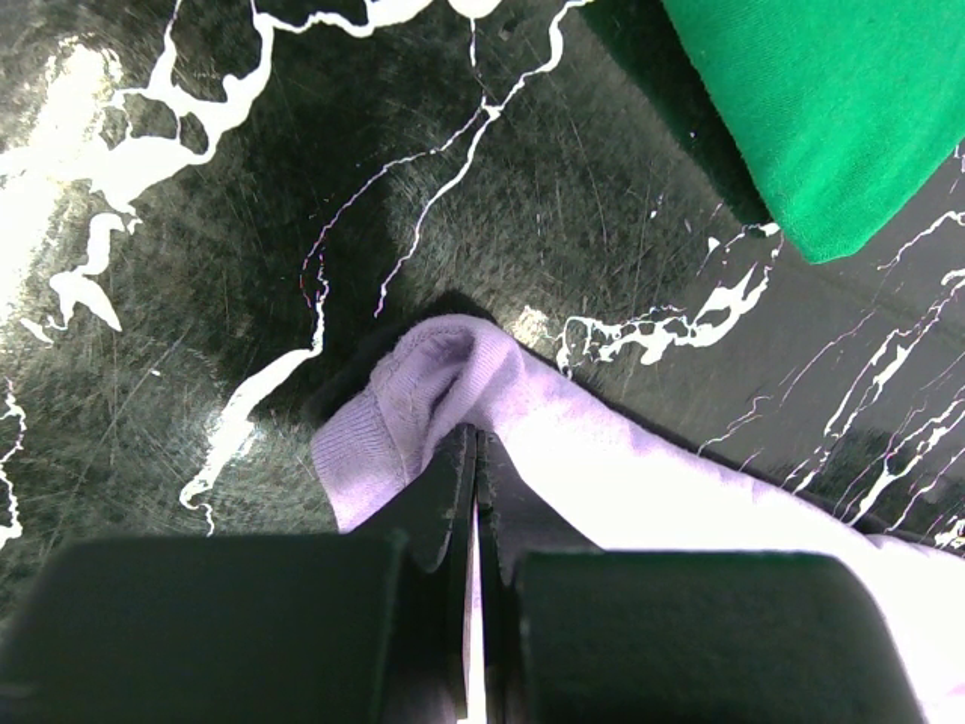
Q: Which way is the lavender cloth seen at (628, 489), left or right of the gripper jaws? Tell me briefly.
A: Right.
